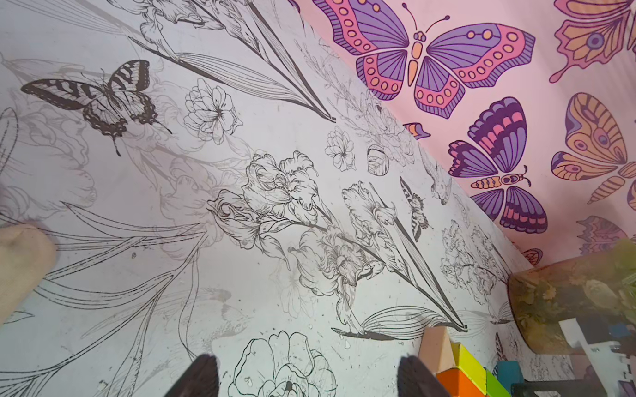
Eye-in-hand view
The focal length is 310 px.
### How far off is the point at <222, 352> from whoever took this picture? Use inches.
8.7 inches

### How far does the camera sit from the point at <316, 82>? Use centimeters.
42.4 centimeters

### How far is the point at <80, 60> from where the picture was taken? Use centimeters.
22.9 centimeters

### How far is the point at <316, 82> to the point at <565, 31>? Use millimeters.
354 millimeters

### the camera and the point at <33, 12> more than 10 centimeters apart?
yes

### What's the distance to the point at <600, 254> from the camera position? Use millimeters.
547 millimeters

